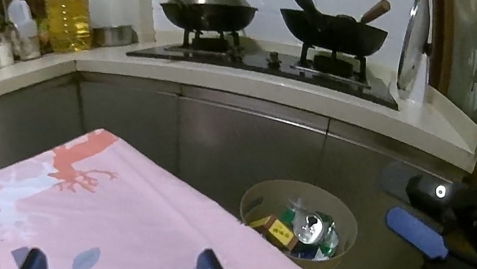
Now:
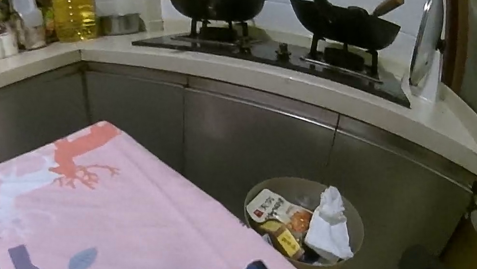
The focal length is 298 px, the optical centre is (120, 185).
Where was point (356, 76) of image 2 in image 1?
[345, 81]
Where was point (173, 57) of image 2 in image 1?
[166, 66]
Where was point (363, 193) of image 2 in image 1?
[354, 194]
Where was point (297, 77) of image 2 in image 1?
[288, 84]
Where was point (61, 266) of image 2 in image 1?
[65, 266]
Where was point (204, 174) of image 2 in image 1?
[197, 181]
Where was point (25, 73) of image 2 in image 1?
[21, 82]
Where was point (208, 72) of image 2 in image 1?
[202, 81]
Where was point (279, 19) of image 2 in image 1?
[270, 28]
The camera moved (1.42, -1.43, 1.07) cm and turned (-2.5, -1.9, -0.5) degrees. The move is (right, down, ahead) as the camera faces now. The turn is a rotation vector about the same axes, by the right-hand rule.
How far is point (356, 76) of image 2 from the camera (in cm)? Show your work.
Same point in image 1: (345, 81)
Lens distortion: too large to triangulate
Depth ~ 49.4 cm
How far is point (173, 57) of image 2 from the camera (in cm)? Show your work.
Same point in image 1: (166, 66)
Lens distortion: too large to triangulate
Depth ~ 65.6 cm
